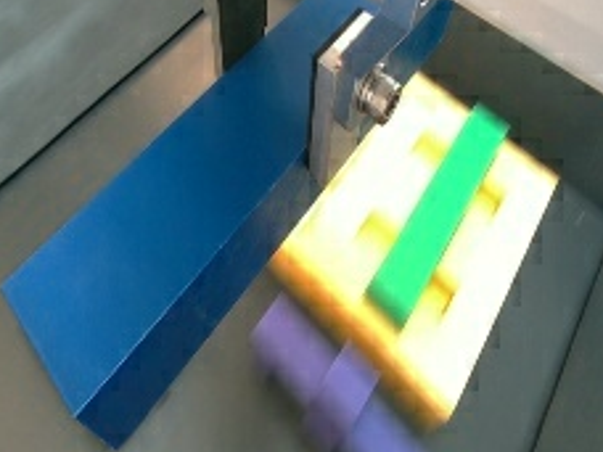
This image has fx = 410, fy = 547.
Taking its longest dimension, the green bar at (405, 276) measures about 20.3 cm.
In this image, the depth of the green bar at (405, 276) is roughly 34.6 cm.
